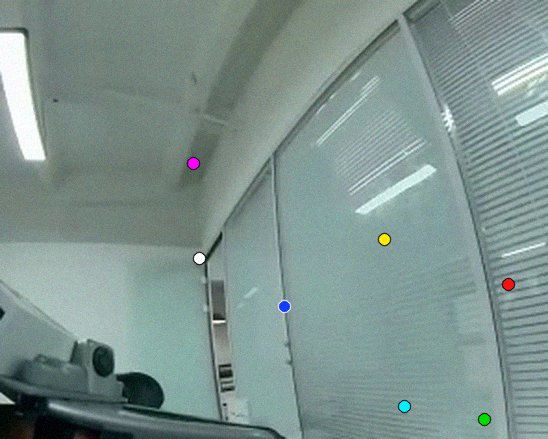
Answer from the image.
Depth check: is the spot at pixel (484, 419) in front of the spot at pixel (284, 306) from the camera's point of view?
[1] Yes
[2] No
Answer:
1
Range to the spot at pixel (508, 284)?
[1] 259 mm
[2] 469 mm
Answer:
2
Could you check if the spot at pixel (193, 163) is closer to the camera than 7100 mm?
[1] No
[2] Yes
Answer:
2
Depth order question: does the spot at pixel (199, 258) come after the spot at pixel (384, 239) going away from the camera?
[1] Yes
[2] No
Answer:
1
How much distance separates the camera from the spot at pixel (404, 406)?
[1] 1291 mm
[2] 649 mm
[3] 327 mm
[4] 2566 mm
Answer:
2
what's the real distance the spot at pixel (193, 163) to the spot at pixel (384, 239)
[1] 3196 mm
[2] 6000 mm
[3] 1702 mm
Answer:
1
